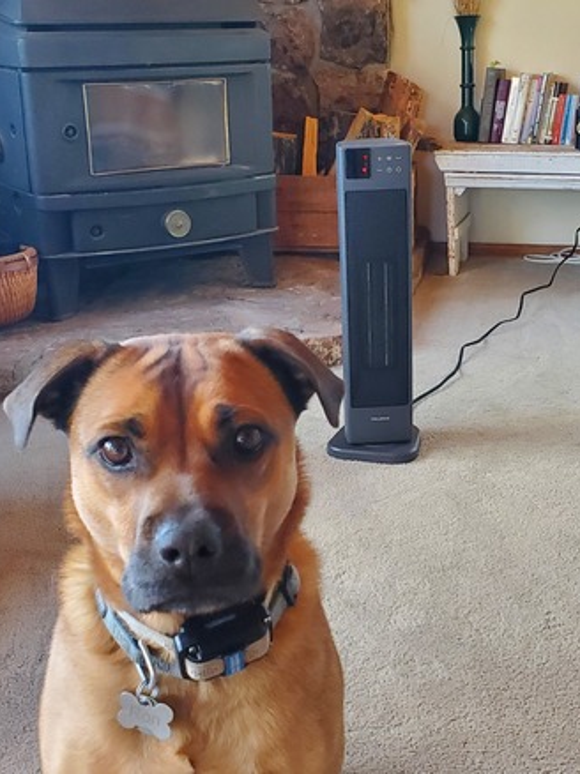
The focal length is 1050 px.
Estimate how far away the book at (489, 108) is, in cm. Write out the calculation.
Endpoints: (497, 65), (483, 142)
Physical size: about 28.7 cm
Size in pixels = sqrt((497 - 483)^2 + (142 - 65)^2) = 78 px
Distance = focal length * physical size / size in pixels = 1050 * 28.7 / 78 = 386.3 cm
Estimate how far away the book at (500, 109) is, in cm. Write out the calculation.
Endpoints: (505, 75), (494, 142)
Physical size: about 24.6 cm
Size in pixels = sqrt((505 - 494)^2 + (142 - 75)^2) = 68 px
Distance = focal length * physical size / size in pixels = 1050 * 24.6 / 68 = 379.9 cm
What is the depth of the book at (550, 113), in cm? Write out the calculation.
Endpoints: (553, 82), (551, 144)
Physical size: about 22.2 cm
Size in pixels = sqrt((553 - 551)^2 + (144 - 82)^2) = 62 px
Distance = focal length * physical size / size in pixels = 1050 * 22.2 / 62 = 376.0 cm
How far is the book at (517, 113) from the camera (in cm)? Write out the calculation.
Endpoints: (521, 74), (510, 143)
Physical size: about 25.3 cm
Size in pixels = sqrt((521 - 510)^2 + (143 - 74)^2) = 70 px
Distance = focal length * physical size / size in pixels = 1050 * 25.3 / 70 = 379.5 cm
